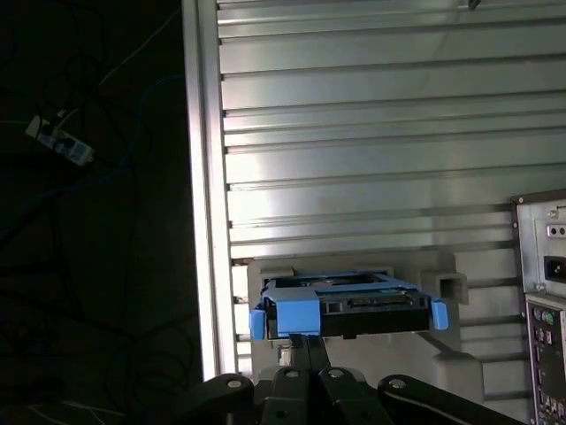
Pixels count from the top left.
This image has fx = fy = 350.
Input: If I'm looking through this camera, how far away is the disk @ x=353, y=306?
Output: 21.4 centimeters
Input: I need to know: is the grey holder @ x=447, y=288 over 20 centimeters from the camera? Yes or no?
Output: yes
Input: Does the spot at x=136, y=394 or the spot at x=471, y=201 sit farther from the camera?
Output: the spot at x=136, y=394
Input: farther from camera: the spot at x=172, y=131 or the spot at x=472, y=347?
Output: the spot at x=172, y=131
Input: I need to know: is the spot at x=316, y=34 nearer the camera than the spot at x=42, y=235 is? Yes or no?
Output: yes
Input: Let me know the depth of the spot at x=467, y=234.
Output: 37.0 centimeters
